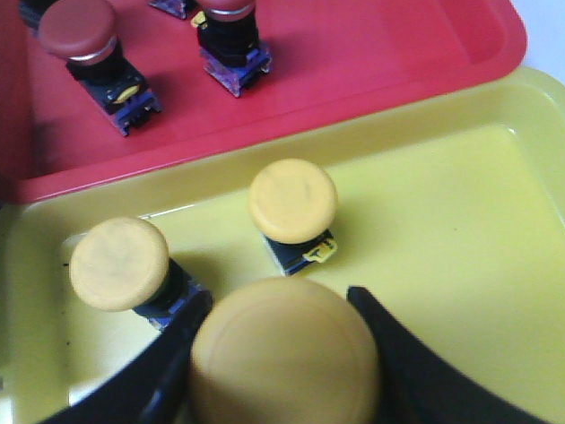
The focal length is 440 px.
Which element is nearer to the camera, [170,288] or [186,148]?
[170,288]

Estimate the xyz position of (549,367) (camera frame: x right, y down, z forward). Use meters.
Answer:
(0.134, 0.078, 0.227)

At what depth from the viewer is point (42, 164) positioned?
0.272 m

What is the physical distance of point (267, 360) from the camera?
0.082m

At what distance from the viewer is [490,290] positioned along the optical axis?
242 mm

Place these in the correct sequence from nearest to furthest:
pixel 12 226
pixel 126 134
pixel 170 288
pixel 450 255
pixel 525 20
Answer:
pixel 170 288 < pixel 12 226 < pixel 450 255 < pixel 126 134 < pixel 525 20

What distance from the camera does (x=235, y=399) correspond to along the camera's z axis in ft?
0.261

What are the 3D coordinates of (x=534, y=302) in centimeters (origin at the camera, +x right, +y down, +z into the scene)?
(13.4, 4.8, 23.9)

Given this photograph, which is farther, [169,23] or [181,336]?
[169,23]

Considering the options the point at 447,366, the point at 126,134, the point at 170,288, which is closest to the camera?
the point at 447,366

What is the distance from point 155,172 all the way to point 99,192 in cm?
3.2

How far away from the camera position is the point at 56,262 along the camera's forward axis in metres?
0.248

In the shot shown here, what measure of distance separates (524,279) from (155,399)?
0.757 feet

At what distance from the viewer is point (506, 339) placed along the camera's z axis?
0.233 m

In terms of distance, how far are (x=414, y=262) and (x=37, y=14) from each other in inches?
10.54

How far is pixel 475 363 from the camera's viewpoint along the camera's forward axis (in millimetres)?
229

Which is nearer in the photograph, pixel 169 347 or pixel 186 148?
pixel 169 347

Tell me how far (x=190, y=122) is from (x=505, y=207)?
0.197 metres

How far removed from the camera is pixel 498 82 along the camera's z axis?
256 mm

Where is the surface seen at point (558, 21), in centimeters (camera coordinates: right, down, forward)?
(19.0, -13.1, 30.5)

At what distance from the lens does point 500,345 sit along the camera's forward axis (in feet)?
0.760

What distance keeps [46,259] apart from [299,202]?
0.496 ft

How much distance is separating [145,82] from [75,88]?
7.1cm
